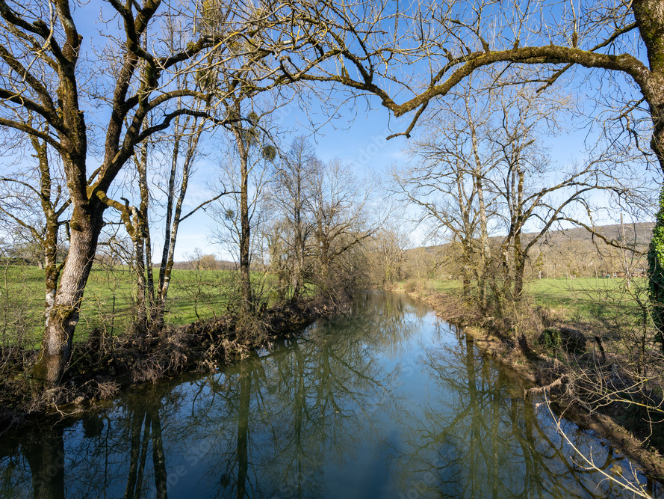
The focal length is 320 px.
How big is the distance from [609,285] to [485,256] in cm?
618

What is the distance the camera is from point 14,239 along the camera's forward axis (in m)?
7.30

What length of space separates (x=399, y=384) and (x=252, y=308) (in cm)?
582

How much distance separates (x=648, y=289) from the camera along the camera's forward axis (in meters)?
5.06

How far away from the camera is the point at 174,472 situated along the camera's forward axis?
5.12 metres

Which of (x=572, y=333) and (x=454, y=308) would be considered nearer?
(x=572, y=333)

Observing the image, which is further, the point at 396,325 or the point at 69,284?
the point at 396,325

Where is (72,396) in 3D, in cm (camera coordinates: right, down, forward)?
(-518, 294, 654)

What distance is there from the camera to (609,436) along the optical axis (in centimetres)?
573

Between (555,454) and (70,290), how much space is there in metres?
8.93

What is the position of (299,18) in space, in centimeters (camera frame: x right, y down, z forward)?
(-30, -218, 304)

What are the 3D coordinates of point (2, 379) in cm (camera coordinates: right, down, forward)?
(-574, 227, 574)

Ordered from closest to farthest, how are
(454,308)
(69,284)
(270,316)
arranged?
(69,284)
(270,316)
(454,308)

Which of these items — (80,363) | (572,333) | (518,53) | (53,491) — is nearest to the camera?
(518,53)

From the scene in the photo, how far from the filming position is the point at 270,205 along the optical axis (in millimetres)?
17217

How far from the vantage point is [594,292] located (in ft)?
17.3

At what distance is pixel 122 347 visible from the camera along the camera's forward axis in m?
7.78

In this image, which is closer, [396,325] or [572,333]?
[572,333]

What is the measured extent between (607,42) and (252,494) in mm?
7346

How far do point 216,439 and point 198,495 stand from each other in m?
1.55

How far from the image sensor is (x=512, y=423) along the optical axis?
6694 mm

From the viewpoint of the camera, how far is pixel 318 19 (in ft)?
10.1

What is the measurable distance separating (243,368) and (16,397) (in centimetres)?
522
